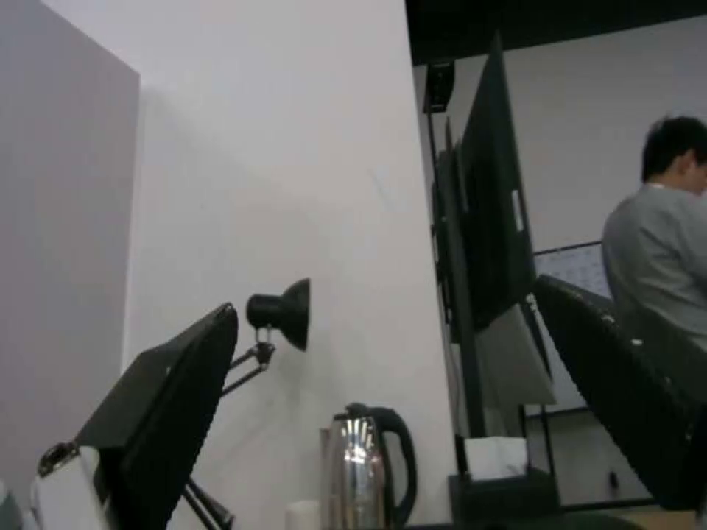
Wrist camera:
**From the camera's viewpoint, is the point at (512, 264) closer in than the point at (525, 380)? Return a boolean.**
true

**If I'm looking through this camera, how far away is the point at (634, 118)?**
about 292.3 cm

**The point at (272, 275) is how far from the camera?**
about 99.9 cm

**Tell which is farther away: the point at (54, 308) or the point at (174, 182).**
the point at (174, 182)

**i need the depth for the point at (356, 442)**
about 75.4 cm

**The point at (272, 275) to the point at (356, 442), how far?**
about 42.5 cm

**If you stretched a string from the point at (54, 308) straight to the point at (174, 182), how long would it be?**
about 39.5 cm

